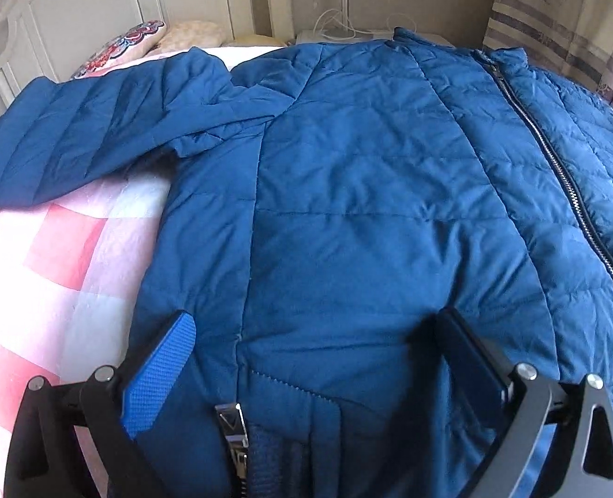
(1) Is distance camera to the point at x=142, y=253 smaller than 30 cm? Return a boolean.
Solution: True
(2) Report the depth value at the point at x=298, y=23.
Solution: 74.0 cm
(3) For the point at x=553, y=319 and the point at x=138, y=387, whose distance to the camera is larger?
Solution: The point at x=553, y=319
